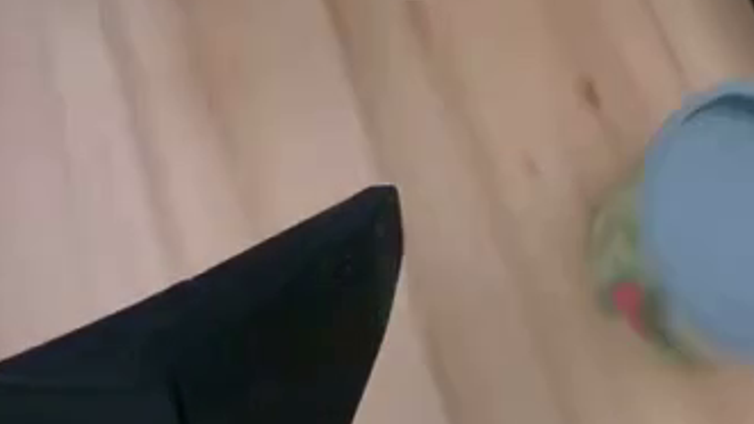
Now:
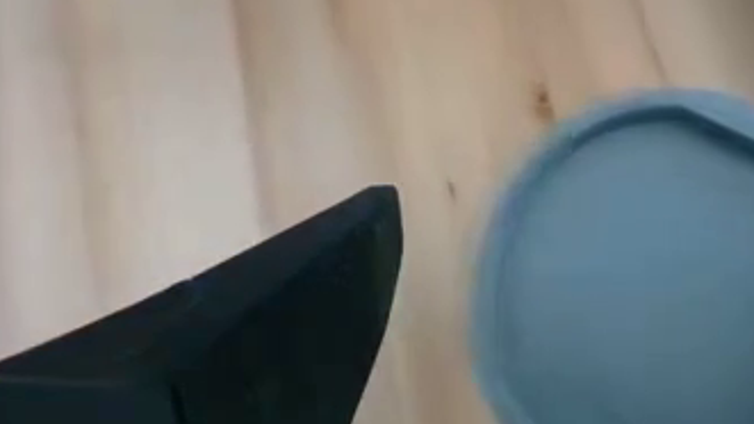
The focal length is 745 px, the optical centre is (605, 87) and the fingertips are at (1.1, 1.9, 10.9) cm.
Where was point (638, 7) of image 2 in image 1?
[655, 16]
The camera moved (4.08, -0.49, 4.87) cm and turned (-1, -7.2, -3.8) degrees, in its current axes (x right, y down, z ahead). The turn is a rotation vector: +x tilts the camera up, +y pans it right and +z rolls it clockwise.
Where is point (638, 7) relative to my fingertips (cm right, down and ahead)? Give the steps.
In image 1: (655, 16)
Lens distortion: small
With the camera's turn undone = (655, 16) rotated by (1, 7.2, 3.8) degrees = (756, 8)
Parallax in x = 756 - 638 = 118 px
Pixels from centre = 756 - 605 = 151 px
Depth = (focal length * move right - pixels from centre * move ahead) / parallax = (745 * 4.08 - 151 * 4.87) / 118 = (3039.6 - 735.37) / 118 = 2304.23 / 118 = 19.5 cm
Right of the camera = (x - centre x) * depth / focal length = (638 - 605) * 19.5 / 745 = 0.9 cm
Down from the camera = (y - centre y) * depth / focal length = (7 - 87) * 19.5 / 745 = -2.1 cm
From the fingertips = (right, down, depth) - fingertips = (0.9, -2.1, 19.5) - (1.1, 1.9, 10.9) = (-0.2, -4.0, 8.6) cm
Between the fingers? no
